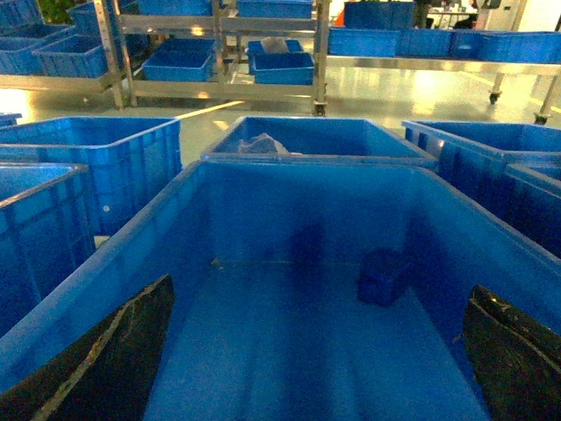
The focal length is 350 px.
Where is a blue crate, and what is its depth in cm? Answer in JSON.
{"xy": [347, 140], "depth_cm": 94.0}
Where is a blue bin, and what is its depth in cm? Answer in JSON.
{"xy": [46, 197], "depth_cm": 37.9}
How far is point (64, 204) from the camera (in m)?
0.410
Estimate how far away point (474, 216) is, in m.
0.335
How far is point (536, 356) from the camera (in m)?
0.073
